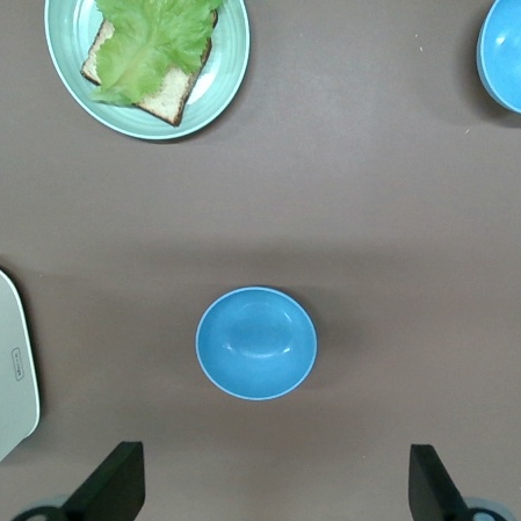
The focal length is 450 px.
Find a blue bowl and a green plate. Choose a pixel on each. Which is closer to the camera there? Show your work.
Blue bowl: at (255, 337), depth ≈ 53.7 cm
Green plate: at (73, 22), depth ≈ 44.4 cm
Depths: 44.4 < 53.7
Closer to the camera: green plate
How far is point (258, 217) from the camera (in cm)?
51.0
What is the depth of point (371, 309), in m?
0.54
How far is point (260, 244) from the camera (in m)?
0.52
